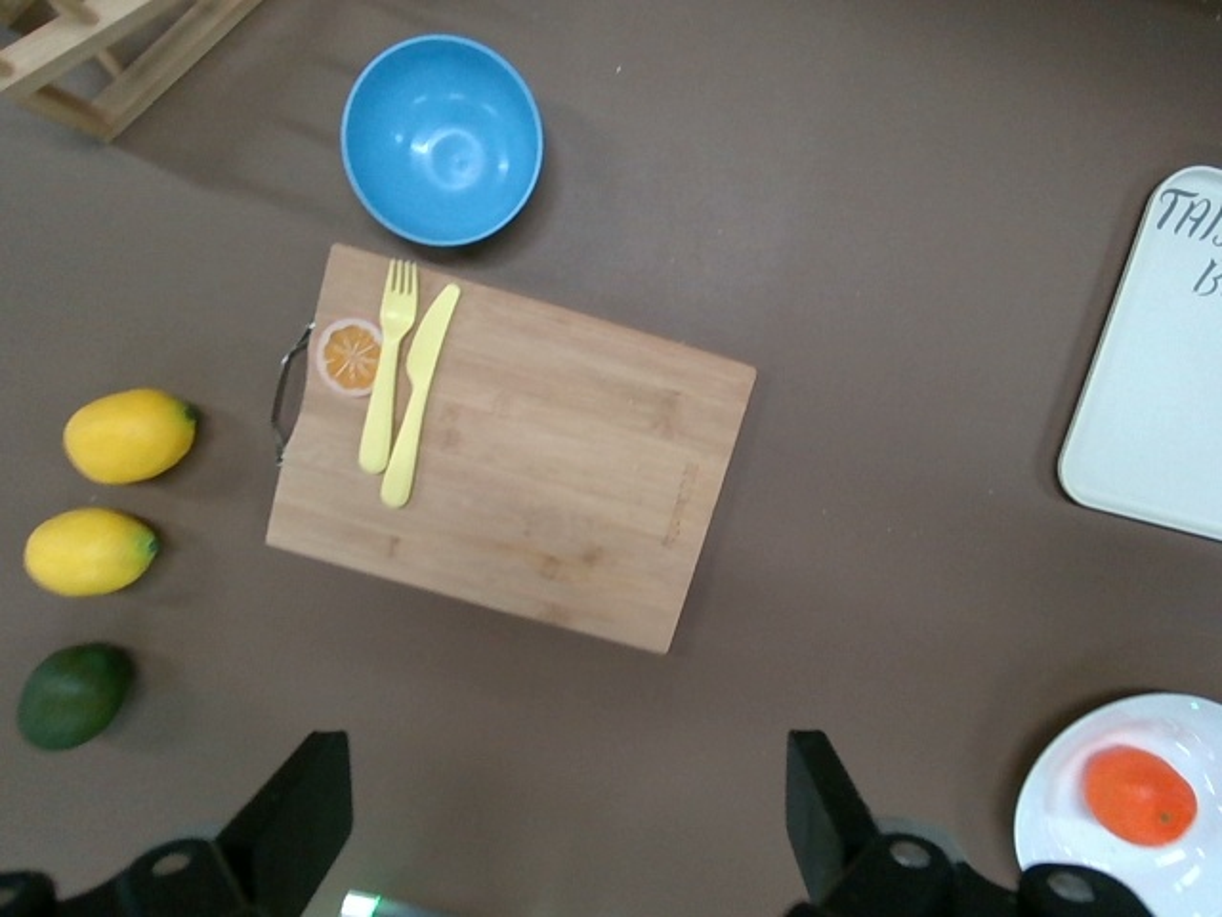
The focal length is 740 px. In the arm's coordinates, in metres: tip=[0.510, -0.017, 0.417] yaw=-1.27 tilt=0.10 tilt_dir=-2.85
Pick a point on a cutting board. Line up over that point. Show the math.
Cutting board: at (579, 438)
Spot straight below the gripper: (604, 445)
Offset right in the image ≈ -0.019 m
Offset up in the image ≈ 0.006 m
Image right, in the arm's axes = (cos(yaw), sin(yaw)) = (cos(-1.27), sin(-1.27)) = (0.296, -0.955)
Image up, in the arm's axes = (-sin(yaw), cos(yaw)) = (0.955, 0.296)
Move = offset right × image right + offset up × image up = -0.019 × (0.296, -0.955) + 0.006 × (0.955, 0.296) = (0.000, 0.020) m
New position = tip + move = (0.510, -0.017) + (0.000, 0.020) = (0.510, 0.003) m
Distance to move = √(0.000² + 0.020²) = 0.02000 m
Lined up to begin with (within 0.02 m)? 0.02000 ≥ 0.02, so no
